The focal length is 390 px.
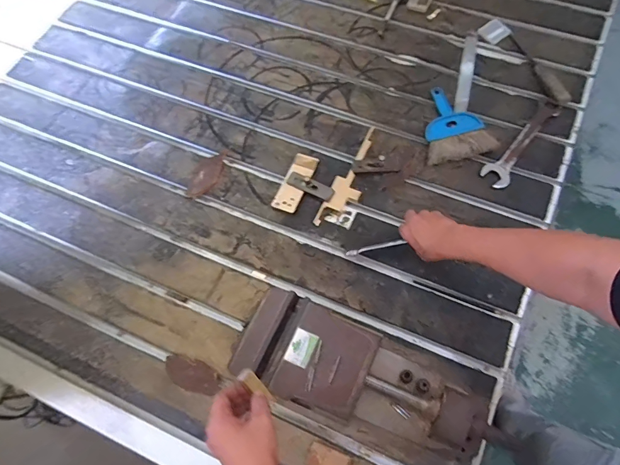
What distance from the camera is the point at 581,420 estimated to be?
3.835 feet

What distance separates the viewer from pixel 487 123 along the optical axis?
79.7cm

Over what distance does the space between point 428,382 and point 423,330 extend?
11.5 cm

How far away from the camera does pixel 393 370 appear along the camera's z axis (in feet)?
1.934

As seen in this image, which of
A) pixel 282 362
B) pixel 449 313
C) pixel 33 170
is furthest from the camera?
pixel 33 170

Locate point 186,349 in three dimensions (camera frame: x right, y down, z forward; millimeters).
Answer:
(-212, 209, 717)

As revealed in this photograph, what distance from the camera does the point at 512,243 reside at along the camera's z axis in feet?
1.473

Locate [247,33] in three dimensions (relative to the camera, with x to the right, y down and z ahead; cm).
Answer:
(-14.5, -48.4, 101.5)

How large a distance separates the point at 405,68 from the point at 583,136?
118.8 centimetres

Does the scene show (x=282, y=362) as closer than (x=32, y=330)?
Yes

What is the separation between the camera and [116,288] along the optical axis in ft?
2.608

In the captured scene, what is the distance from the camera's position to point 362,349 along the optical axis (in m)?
0.571

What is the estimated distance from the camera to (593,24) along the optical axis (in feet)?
2.805

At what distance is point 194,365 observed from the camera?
69.7 cm

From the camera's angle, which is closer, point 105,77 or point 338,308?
point 338,308

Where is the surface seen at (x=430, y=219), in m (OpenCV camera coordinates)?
(0.197, -0.019, 0.613)

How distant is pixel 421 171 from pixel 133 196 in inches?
23.59

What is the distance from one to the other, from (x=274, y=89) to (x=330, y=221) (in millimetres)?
361

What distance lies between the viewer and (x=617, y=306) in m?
0.323

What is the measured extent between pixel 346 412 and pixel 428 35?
85.4 cm

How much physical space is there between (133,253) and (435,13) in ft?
2.887

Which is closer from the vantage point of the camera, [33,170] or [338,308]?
[338,308]

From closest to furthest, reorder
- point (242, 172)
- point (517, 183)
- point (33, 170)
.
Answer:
1. point (517, 183)
2. point (242, 172)
3. point (33, 170)
